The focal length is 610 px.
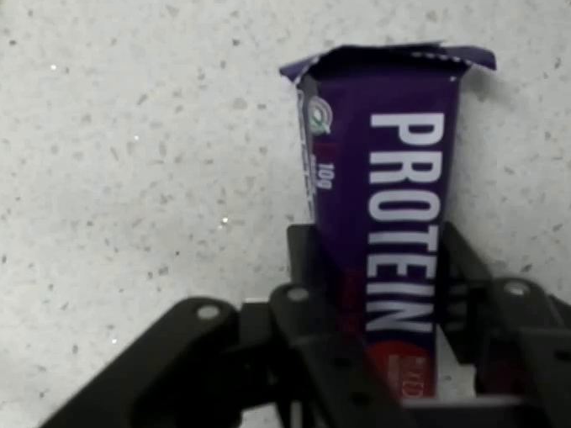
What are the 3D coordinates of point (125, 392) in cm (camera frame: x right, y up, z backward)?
(-2.6, -2.9, -9.9)

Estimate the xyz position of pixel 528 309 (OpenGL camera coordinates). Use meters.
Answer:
(0.046, -0.018, -0.119)

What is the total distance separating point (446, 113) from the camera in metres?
0.14

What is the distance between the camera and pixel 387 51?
0.14 m

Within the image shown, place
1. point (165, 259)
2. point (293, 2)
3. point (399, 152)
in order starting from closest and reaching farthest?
1. point (399, 152)
2. point (293, 2)
3. point (165, 259)

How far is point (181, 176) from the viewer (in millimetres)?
178

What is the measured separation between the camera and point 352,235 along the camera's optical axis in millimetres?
149

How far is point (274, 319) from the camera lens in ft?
0.40

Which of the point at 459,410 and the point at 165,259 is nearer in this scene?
the point at 459,410

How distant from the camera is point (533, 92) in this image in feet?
0.53

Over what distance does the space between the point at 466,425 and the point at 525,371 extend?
0.01m

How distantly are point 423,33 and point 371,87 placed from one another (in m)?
0.04

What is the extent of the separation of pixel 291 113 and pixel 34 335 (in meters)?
0.11

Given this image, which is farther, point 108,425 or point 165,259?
point 165,259

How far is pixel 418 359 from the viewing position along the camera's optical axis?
161mm

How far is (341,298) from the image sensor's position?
15.6 cm

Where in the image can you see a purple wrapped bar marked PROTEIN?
(388,179)

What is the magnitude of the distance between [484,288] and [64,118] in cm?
12.4
